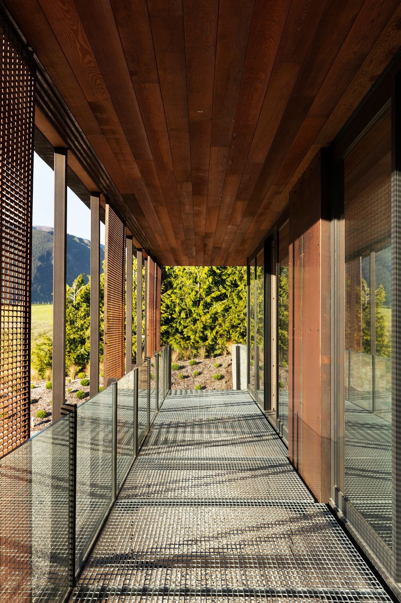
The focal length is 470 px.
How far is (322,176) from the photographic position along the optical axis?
3.92 m

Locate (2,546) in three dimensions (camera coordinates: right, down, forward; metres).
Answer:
(-0.70, 0.86, 1.69)

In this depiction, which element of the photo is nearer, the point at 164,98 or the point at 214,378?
the point at 164,98

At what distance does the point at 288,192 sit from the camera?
16.8 feet

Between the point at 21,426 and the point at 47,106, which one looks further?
the point at 47,106

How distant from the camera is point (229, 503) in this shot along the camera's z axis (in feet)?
12.8

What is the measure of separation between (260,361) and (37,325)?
4635 centimetres

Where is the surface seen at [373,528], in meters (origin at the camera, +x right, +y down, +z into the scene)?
(1.06, 1.40, 2.93)

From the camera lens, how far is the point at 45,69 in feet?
8.56

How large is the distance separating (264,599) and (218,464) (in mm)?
2382

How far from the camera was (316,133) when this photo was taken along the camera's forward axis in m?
3.58

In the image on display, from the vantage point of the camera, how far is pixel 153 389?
24.2ft

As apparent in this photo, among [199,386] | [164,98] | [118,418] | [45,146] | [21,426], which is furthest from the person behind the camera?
[199,386]

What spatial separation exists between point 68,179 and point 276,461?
3.57 m

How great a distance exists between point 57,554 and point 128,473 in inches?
90.7

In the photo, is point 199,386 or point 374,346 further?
point 199,386

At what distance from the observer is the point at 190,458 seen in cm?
515

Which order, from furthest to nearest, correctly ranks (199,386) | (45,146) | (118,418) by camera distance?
1. (199,386)
2. (118,418)
3. (45,146)

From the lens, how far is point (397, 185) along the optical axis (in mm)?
2564

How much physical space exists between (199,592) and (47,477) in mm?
1108

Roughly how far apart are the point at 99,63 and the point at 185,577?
2.92 meters

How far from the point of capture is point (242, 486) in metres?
4.31

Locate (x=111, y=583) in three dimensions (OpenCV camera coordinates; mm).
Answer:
(-506, 1605, 2729)
